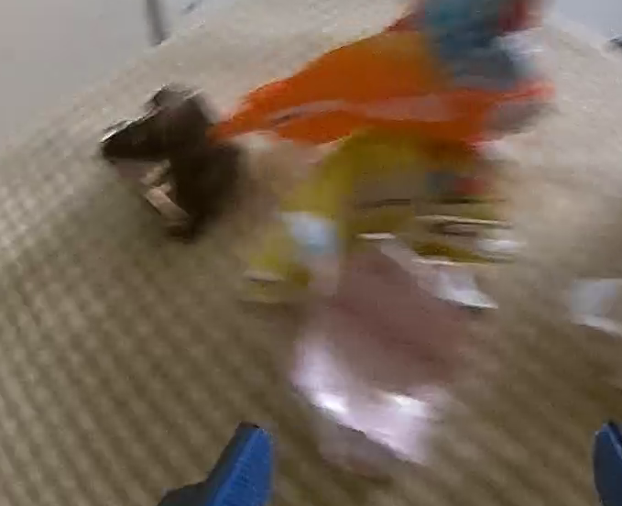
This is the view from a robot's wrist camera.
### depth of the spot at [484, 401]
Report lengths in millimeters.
Depth: 188 millimeters.

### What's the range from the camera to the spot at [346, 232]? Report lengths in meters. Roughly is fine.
The spot at [346, 232] sits about 0.18 meters away.

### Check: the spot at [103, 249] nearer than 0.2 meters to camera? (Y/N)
N

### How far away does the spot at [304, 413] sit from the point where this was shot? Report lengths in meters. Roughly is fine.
Around 0.19 meters.

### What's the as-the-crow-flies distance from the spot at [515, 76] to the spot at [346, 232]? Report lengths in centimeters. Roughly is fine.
Estimated: 8 centimeters.

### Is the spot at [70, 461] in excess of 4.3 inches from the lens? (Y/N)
Y

